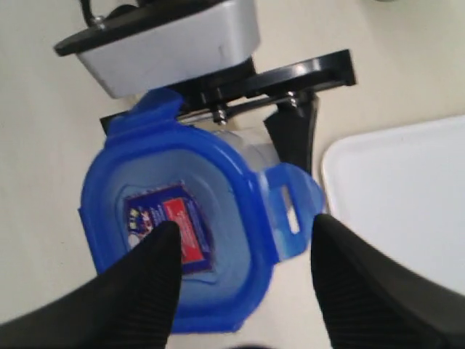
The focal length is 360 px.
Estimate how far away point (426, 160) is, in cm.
34.4
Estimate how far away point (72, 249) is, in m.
0.30
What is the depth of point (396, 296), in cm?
6.8
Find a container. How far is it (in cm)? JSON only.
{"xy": [160, 161], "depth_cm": 14.6}
